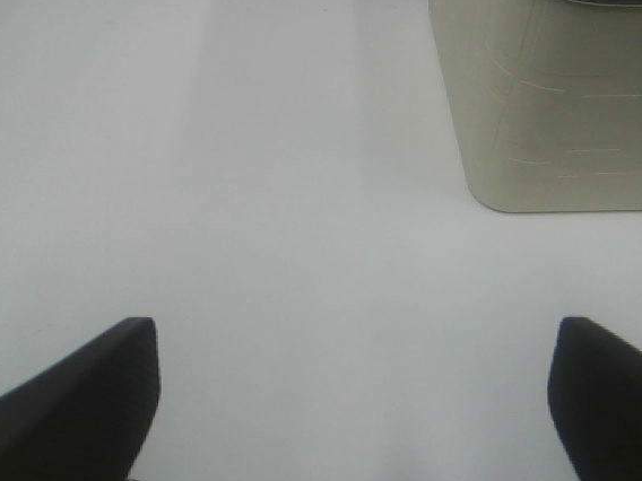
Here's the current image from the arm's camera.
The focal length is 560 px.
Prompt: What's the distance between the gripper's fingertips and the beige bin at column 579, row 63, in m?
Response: Approximately 0.273 m.

